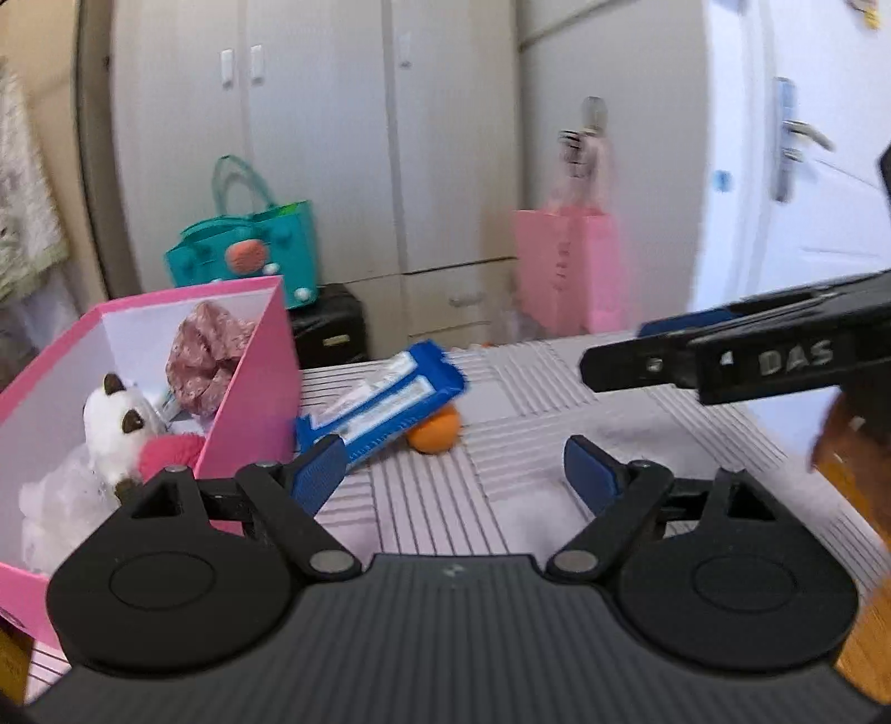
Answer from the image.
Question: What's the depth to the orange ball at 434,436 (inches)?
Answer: 11.3 in

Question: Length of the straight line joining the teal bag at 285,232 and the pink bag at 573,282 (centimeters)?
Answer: 58.5 cm

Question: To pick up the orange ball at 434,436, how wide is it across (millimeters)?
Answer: 39 mm

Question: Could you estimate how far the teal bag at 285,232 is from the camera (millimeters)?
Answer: 766 mm

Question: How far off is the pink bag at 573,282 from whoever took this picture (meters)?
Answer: 0.803 m

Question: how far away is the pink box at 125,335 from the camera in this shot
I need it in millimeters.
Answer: 312 mm

